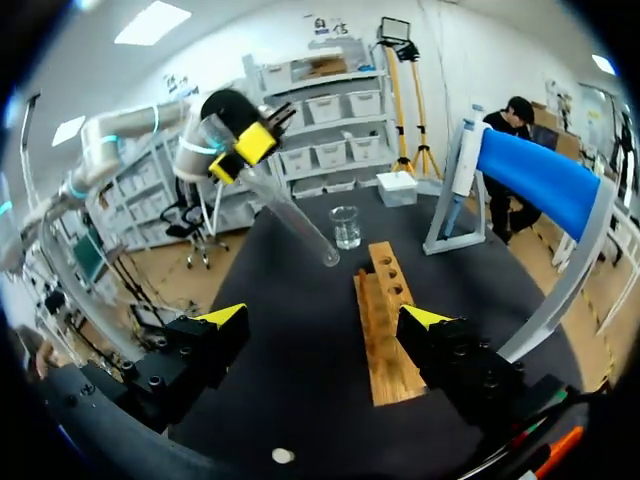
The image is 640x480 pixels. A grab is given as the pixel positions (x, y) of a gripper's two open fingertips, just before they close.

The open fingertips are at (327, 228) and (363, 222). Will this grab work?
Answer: Yes

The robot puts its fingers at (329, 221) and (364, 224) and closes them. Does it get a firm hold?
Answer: Yes

